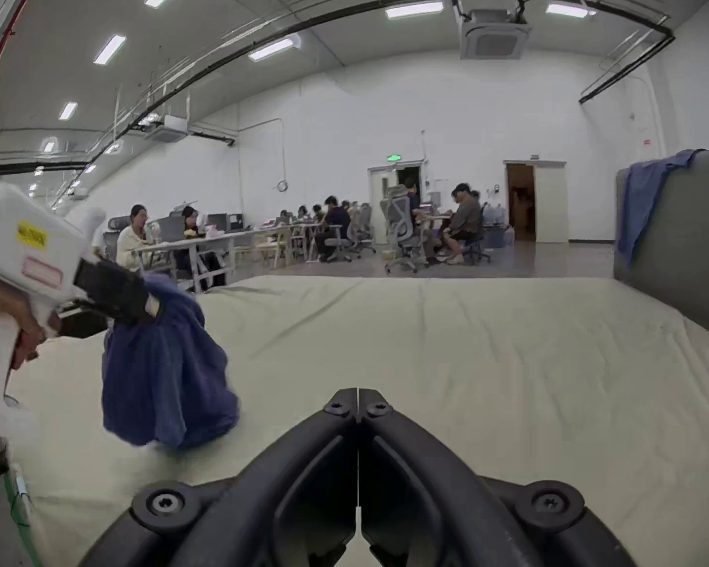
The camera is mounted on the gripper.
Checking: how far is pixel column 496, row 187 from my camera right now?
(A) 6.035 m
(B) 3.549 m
A
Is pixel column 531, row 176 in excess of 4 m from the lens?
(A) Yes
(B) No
A
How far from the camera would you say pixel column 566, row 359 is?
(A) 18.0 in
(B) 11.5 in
A
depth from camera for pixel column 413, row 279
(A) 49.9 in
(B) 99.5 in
A
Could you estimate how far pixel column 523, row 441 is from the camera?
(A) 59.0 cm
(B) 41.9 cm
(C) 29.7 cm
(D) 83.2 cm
C
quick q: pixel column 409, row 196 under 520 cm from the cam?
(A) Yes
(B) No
A
